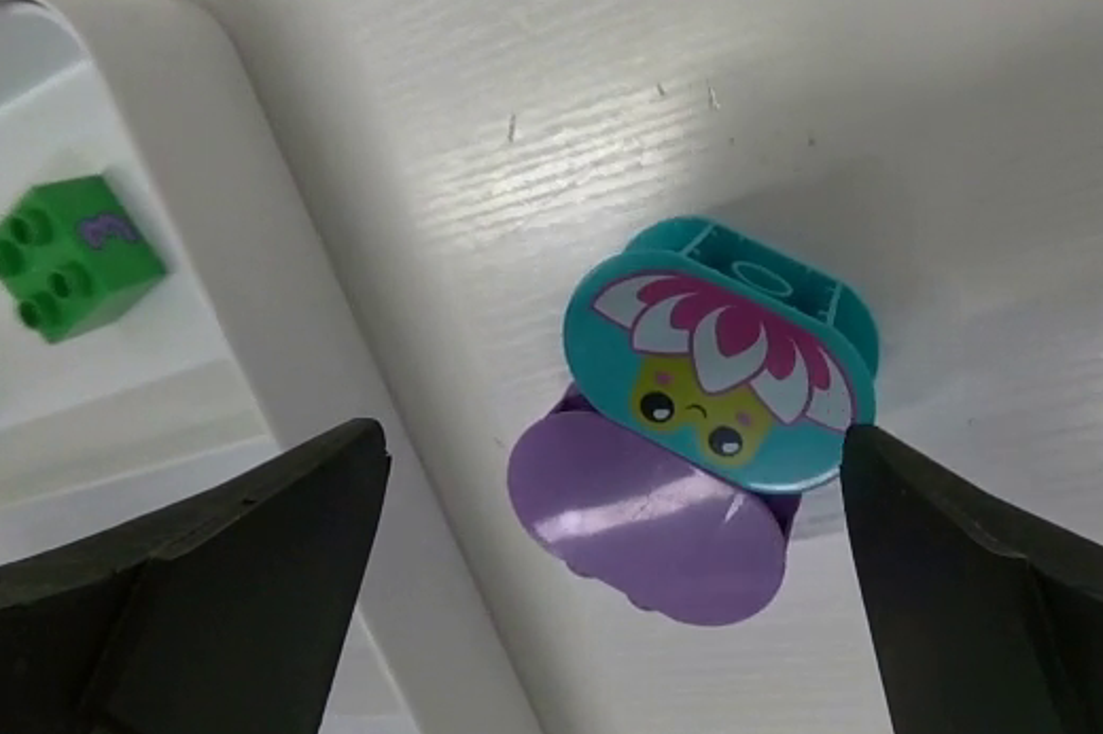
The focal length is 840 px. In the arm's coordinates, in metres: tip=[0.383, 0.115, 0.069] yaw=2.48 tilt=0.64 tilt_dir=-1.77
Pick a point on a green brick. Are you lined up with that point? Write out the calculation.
Green brick: pixel (75, 261)
Going straight down, the gripper lands at: (640, 407)
Error right in the image: about -0.150 m
Error up in the image: about 0.019 m
Image right, in the arm's axes = (cos(yaw), sin(yaw)) = (cos(2.48), sin(2.48)) = (-0.789, 0.614)
Image up, in the arm's axes = (-sin(yaw), cos(yaw)) = (-0.614, -0.789)
Move = error right * image right + error up * image up = -0.150 * (-0.789, 0.614) + 0.019 * (-0.614, -0.789) = (0.107, -0.107) m
Target = tip + move = (0.383, 0.115) + (0.107, -0.107) = (0.490, 0.008) m
Length of the move = sqrt(0.107^2 + (-0.107)^2) = 0.151 m
Lined up (within 0.02 m)? 0.151 >= 0.02, so no
